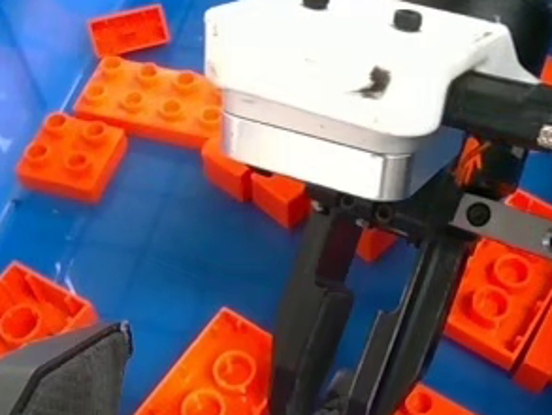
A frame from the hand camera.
Report the depth difference of the point at (125, 166) with respect to the point at (541, 29).
1. 19.7cm
2. 9.2cm
Answer:
2.
What's the distance from my viewpoint to the point at (12, 397)?
1. 7.1cm
2. 3.3cm
3. 15.0cm
4. 1.6cm
Answer:
1.
distance camera the point at (456, 82)
1. 1.9cm
2. 6.9cm
3. 13.3cm
4. 3.6cm
Answer:
3.
Compute the depth of the point at (102, 53) in camera coordinates.
1. 15.3cm
2. 21.6cm
3. 42.8cm
4. 30.4cm
Answer:
4.
depth of the point at (259, 346)
1. 10.7cm
2. 22.0cm
Answer:
2.
